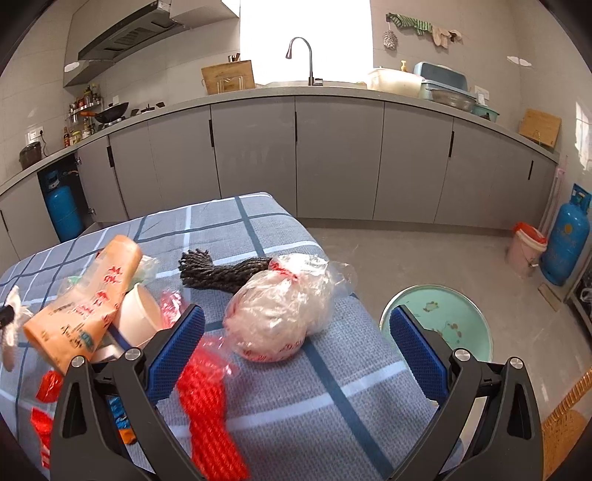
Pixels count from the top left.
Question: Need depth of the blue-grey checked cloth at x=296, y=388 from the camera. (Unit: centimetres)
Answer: roughly 15.6 centimetres

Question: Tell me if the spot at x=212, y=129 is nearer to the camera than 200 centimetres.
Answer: yes

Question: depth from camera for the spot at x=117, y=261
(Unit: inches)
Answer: roughly 6.6 inches

